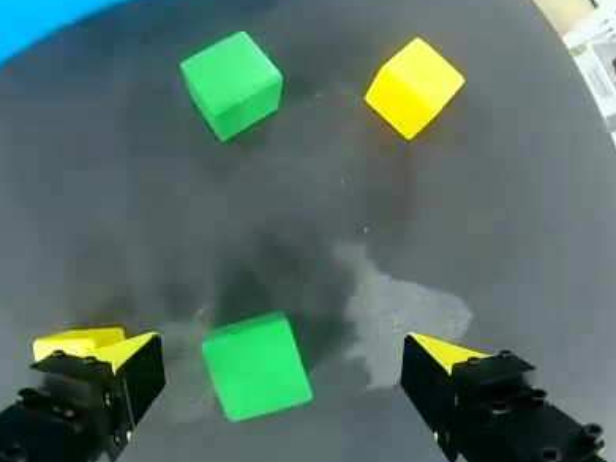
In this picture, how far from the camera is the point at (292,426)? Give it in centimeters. approx. 12.3 centimeters
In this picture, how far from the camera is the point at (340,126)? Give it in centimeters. approx. 14.3 centimeters
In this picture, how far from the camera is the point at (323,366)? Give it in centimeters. approx. 12.8 centimeters
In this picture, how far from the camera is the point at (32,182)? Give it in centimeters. approx. 12.3 centimeters
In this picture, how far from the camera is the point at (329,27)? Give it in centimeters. approx. 14.9 centimeters
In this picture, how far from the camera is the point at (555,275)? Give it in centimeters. approx. 14.7 centimeters
